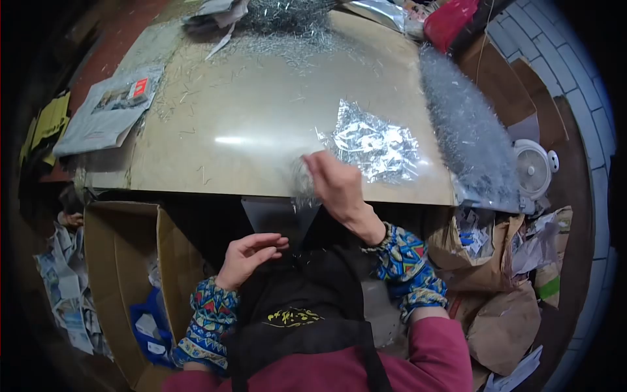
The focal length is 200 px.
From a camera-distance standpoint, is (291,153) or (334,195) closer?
(334,195)

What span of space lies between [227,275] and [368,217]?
0.26 m

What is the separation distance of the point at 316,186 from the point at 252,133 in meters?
0.18

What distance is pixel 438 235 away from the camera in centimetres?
57.0

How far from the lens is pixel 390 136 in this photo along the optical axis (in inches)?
15.78

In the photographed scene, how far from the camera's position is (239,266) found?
1.001 feet

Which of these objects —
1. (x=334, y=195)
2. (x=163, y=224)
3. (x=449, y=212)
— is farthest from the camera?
(x=449, y=212)

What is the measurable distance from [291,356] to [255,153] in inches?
13.53

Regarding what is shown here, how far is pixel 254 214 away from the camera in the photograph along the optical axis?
36.6cm

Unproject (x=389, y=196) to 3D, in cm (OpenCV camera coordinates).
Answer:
(15.7, -1.0, 40.6)

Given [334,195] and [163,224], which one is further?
[163,224]

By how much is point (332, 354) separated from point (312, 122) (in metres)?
0.41

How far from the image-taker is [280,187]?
355 mm

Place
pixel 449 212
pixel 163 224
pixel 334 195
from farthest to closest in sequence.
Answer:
pixel 449 212 > pixel 163 224 > pixel 334 195

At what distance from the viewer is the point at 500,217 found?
2.130 feet

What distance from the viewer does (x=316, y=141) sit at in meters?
0.38

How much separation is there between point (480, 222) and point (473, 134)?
0.46m

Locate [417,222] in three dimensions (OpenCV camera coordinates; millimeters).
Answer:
(385, 78, 683)

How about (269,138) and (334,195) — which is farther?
(269,138)

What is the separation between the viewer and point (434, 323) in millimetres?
214

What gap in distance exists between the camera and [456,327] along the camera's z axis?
201 mm

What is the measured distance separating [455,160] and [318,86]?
393mm

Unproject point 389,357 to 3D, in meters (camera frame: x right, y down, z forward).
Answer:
(0.100, 0.208, 0.193)
